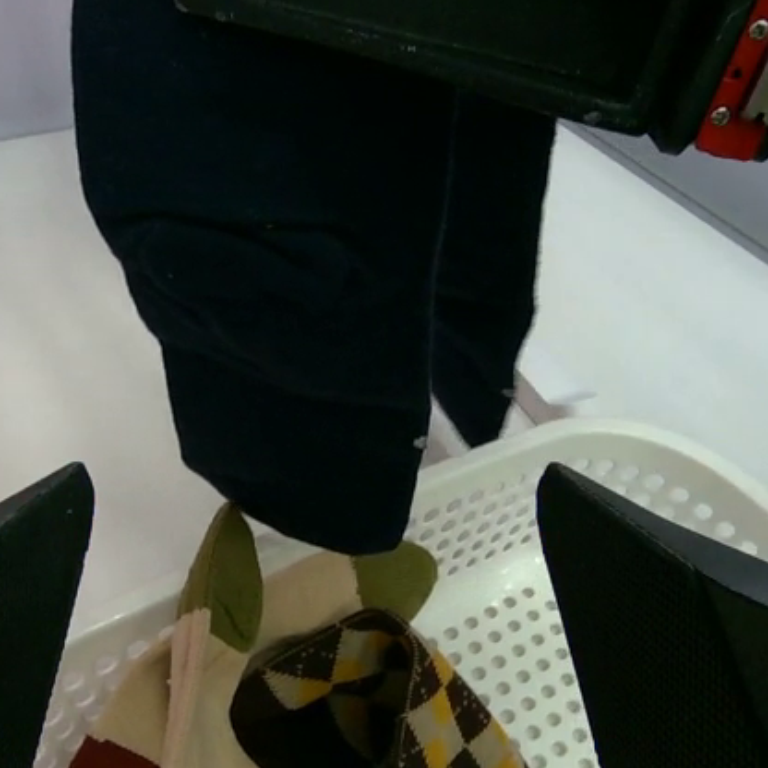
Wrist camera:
Question: By the rule that equal-sized things look smaller with distance, which of two equal-sized objects at these positions would seem smallest, the tan sock at pixel (200, 763) or the navy sock at pixel (292, 290)?
Answer: The tan sock

Question: Suppose both were swapped for identical balls at the same spots. Which ball would appear tinier, the navy sock at pixel (292, 290) or the tan sock at pixel (200, 763)?
Answer: The tan sock

